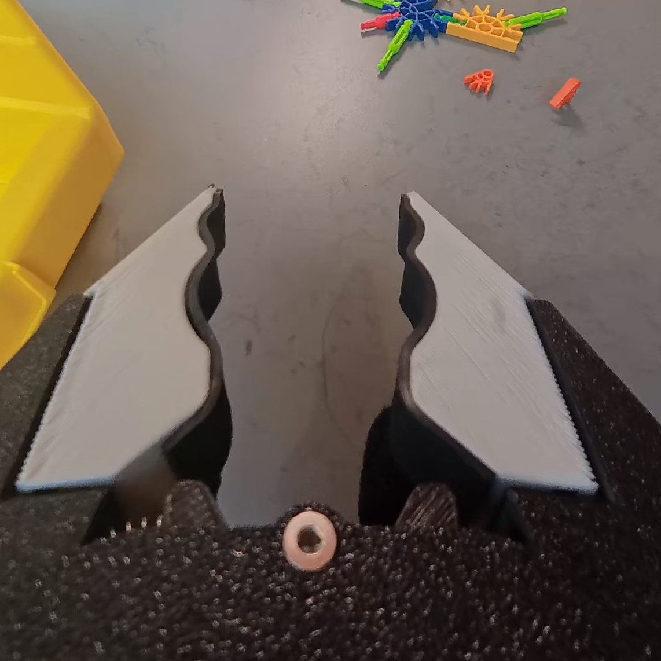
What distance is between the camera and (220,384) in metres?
0.08

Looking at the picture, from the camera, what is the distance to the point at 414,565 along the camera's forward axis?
5.6 cm

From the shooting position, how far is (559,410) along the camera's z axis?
0.08 metres

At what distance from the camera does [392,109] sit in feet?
0.70

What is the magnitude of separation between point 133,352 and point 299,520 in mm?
41

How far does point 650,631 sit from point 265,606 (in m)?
0.04

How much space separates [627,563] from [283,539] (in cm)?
4.0

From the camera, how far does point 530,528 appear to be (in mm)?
64

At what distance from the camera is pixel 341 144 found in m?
0.21

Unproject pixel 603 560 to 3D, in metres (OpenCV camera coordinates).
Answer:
(0.032, 0.026, 0.061)

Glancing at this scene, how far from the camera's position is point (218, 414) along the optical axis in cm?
7.5

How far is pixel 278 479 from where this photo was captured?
164mm

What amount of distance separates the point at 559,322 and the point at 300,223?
0.410ft

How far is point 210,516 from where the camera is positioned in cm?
6.2

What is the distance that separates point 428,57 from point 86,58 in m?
0.19

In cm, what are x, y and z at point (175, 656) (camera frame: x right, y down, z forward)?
(-1.5, 2.9, 5.0)

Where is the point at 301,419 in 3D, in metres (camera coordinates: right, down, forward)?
(-0.011, 0.028, 0.169)
